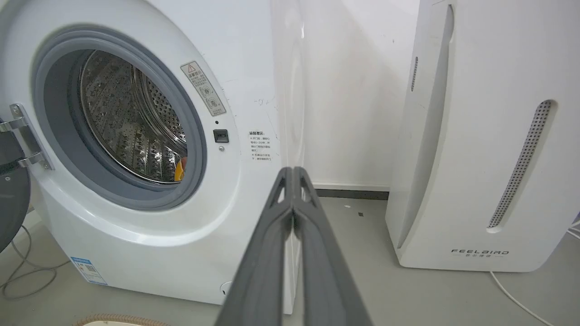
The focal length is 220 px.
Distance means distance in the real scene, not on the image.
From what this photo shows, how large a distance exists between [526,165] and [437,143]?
7.04 inches

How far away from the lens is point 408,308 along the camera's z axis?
1.846 ft

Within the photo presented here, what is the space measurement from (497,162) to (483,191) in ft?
0.242

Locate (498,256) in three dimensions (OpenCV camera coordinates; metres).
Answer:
(0.564, 0.253, 0.572)

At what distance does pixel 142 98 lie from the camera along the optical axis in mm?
579

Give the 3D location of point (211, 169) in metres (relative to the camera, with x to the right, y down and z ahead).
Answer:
(-0.136, 0.013, 0.391)

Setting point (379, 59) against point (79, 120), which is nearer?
point (79, 120)

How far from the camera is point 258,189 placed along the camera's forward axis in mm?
369

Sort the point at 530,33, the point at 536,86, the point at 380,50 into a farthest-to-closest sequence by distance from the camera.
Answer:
1. the point at 380,50
2. the point at 536,86
3. the point at 530,33

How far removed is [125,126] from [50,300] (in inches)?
22.86

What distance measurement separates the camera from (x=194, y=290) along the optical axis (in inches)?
21.80

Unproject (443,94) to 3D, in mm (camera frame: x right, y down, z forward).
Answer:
(311, -137, 439)

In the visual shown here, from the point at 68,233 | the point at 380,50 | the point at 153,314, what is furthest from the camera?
the point at 380,50

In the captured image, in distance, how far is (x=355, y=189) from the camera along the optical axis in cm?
93.6

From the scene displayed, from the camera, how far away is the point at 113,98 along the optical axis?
519 mm

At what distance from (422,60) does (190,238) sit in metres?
0.637

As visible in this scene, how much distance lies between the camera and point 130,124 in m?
0.574

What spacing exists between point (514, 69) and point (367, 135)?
0.471m

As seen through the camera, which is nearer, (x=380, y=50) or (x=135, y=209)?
(x=135, y=209)

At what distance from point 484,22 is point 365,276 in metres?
0.651

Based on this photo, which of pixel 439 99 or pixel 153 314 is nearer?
pixel 439 99

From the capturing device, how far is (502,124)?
41.1 centimetres

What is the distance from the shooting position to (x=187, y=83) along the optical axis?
32.5 centimetres
